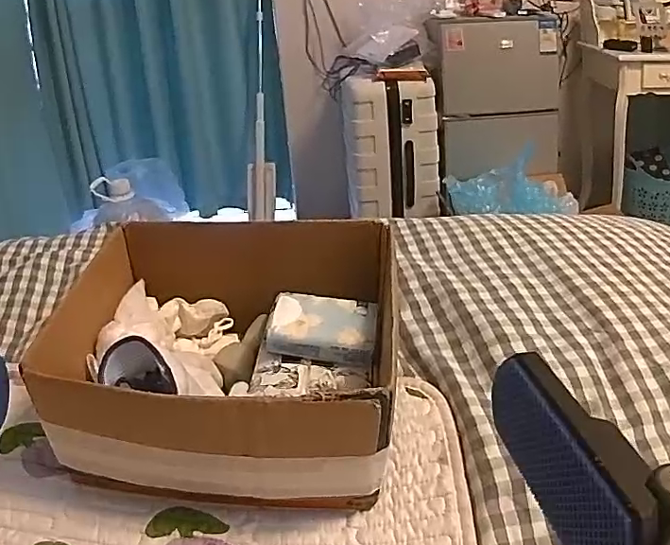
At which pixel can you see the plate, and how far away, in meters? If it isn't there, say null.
null
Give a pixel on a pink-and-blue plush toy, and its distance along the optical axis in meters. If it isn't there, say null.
null
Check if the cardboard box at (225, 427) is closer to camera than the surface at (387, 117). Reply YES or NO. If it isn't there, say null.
YES
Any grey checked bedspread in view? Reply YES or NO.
YES
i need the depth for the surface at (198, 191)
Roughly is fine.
Depth: 2.3m.
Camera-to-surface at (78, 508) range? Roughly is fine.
About 0.3m from the camera.
